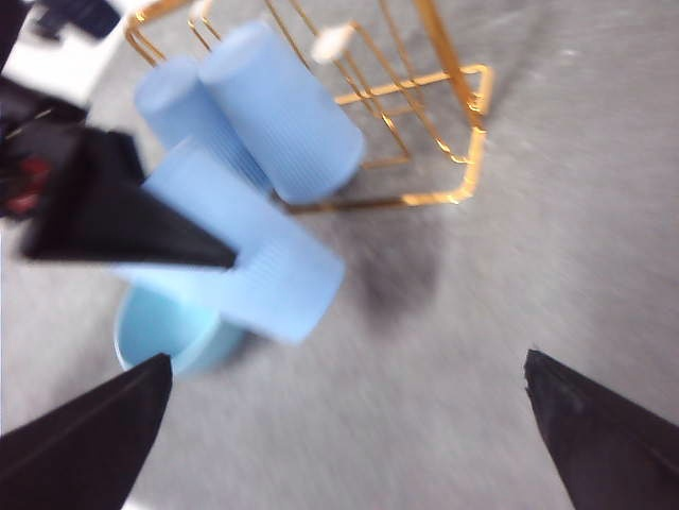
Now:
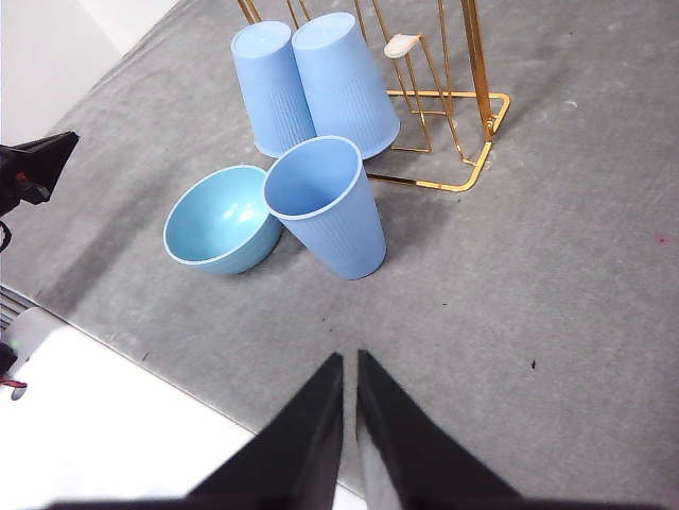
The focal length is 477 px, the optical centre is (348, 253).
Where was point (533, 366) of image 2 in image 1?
hidden
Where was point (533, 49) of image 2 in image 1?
[500, 2]
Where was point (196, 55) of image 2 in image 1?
[135, 115]
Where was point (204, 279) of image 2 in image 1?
[183, 380]
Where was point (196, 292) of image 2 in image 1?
[177, 399]
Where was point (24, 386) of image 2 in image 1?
out of view
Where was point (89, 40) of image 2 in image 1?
hidden
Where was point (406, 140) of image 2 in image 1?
[379, 152]
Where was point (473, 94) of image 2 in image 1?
[443, 75]
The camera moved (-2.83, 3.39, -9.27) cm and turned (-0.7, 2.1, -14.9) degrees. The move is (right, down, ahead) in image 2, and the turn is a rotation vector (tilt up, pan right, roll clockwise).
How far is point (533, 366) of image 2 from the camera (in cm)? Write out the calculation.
Match in image 1: hidden, so can't triangulate
Depth by eye: about 33.3 cm
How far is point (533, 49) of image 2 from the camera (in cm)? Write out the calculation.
Match in image 1: (500, 2)
Lens distortion: small
Corrected for the turn = (500, 2) rotated by (0.7, -2.1, 14.9) degrees = (541, 43)
Shift in x = 541 - 533 = 8 px, too small to triangulate
Depth by eye: about 51.4 cm
